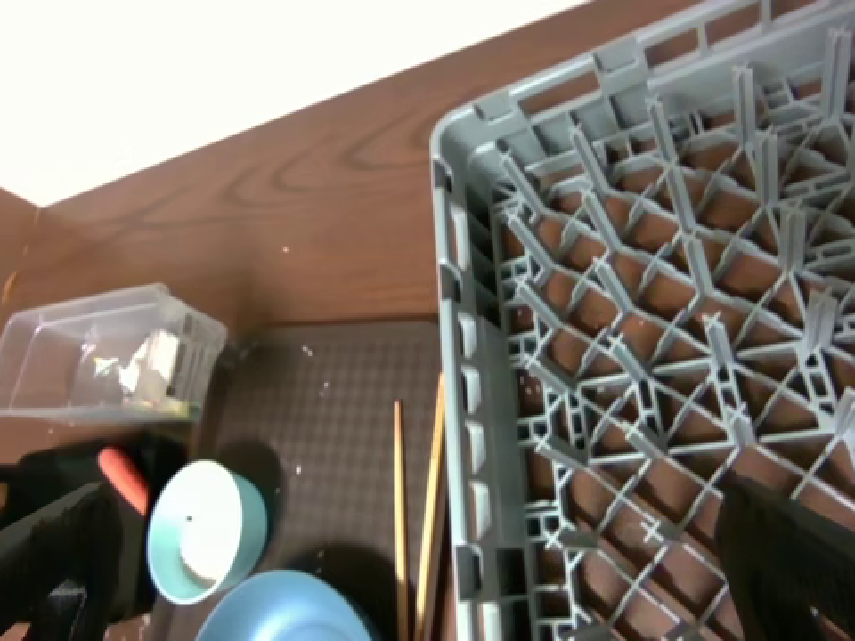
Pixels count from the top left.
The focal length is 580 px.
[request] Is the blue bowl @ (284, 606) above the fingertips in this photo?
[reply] no
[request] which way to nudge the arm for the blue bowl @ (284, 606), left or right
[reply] left
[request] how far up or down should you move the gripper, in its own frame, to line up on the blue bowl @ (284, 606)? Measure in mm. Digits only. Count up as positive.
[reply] -344
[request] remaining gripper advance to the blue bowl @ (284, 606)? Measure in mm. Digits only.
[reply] 261
